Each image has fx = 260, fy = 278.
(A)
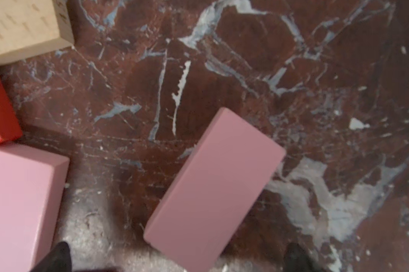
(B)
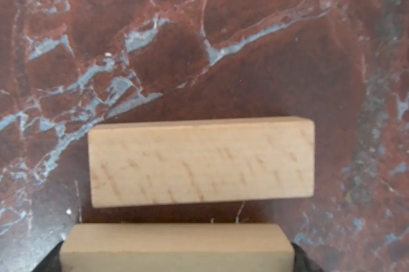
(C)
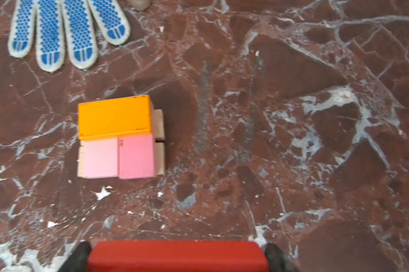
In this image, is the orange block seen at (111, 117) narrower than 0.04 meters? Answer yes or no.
yes
